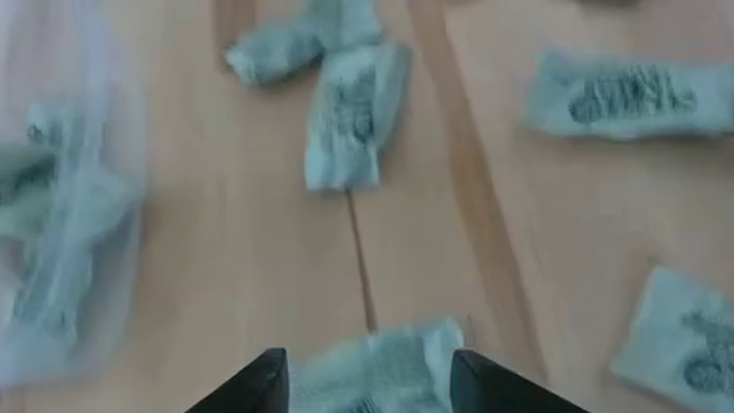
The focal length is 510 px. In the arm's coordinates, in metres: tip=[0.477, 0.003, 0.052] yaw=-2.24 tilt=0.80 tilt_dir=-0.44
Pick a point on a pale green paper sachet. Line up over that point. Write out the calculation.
Pale green paper sachet: at (730, 363)
Spot straight below the gripper: (390, 401)
Offset right in the image: about 0.084 m
Offset up in the image: about 0.005 m
Image right, in the arm's axes = (cos(yaw), sin(yaw)) = (cos(-2.24), sin(-2.24)) = (-0.620, -0.784)
Image up, in the arm's axes = (-sin(yaw), cos(yaw)) = (0.784, -0.620)
Move = offset right * image right + offset up * image up = 0.084 * (-0.620, -0.784) + 0.005 * (0.784, -0.620) = (-0.048, -0.069) m
Goal = tip + move = (0.477, 0.003) + (-0.048, -0.069) = (0.429, -0.066) m
Distance to move = sqrt((-0.048)^2 + (-0.069)^2) = 0.084 m
Already lined up (within 0.02 m)? 0.084 >= 0.02, so no
